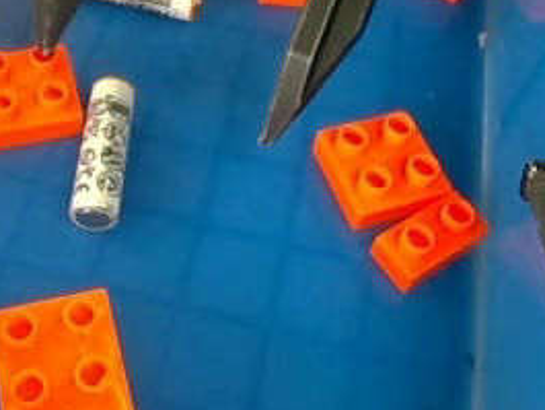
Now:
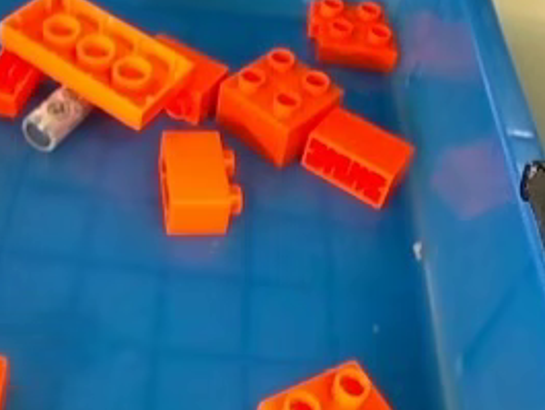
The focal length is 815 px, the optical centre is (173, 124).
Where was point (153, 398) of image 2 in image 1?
[231, 123]
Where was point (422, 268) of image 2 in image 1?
[483, 54]
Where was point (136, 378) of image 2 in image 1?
[219, 106]
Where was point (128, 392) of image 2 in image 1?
[211, 116]
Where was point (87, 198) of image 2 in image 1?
out of view
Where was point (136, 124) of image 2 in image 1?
out of view
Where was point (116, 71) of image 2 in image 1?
out of view
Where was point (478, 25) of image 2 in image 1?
out of view
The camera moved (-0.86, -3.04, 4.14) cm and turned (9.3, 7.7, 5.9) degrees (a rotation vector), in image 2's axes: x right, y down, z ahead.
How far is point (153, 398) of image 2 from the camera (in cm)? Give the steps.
Same point in image 1: (231, 123)
Lens distortion: small
Without the rotation = (231, 123) rotated by (-9.3, -7.7, -5.9) degrees = (128, 256)
Parallax in y = 256 − 398 = -142 px
Pixels from centre = 256 − 124 = 132 px
Depth = (focal length × move down − pixels from centre × move ahead) / parallax = (815 × (-3.04) − 132 × 4.14) / (-142) = (-2477.6 − 546.48) / (-142) = -3024.08 / (-142) = 21.3 cm
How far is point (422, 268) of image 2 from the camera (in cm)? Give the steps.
Same point in image 1: (483, 54)
Lens distortion: small
Without the rotation = (483, 54) rotated by (-9.3, -7.7, -5.9) degrees = (361, 162)
Parallax in y = 162 − 268 = -106 px
Pixels from centre = 162 − 124 = 38 px
Depth = (focal length × move down − pixels from centre × move ahead) / parallax = (815 × (-3.04) − 38 × 4.14) / (-106) = (-2477.6 − 157.32) / (-106) = -2634.92 / (-106) = 24.9 cm
